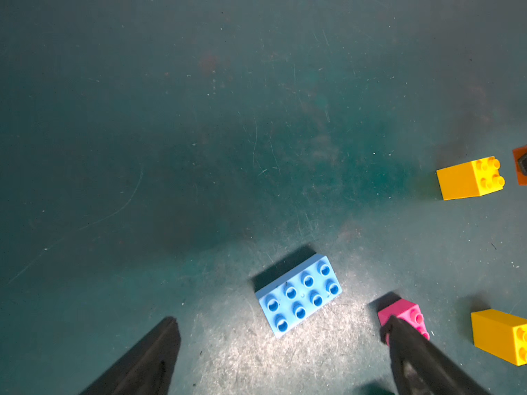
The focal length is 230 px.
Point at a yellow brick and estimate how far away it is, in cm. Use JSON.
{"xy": [470, 179], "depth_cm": 21.7}
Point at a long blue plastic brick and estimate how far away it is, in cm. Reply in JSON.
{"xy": [301, 292], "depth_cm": 17.8}
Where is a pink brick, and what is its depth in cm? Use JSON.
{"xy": [402, 309], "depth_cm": 20.6}
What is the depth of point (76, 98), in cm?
16.9
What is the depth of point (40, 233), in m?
0.155
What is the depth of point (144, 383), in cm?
7.5
